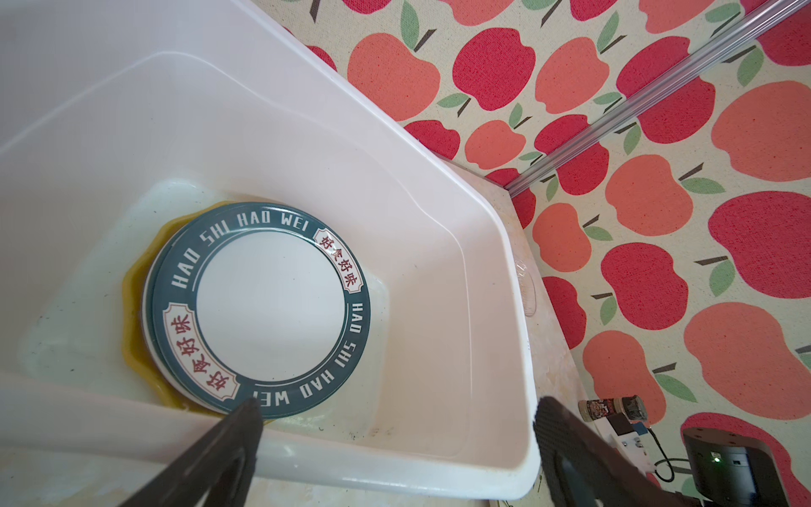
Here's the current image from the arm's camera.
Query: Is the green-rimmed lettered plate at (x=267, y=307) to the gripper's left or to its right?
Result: left
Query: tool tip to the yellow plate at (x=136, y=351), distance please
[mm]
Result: 212 mm
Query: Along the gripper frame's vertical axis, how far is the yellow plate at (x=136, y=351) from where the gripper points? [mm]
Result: 61 mm down
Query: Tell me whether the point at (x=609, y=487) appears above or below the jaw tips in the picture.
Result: below
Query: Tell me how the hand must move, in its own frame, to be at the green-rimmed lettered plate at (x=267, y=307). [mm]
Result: 118 mm left; 71 mm down; 142 mm forward
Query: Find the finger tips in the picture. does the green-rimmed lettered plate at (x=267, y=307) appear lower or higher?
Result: higher
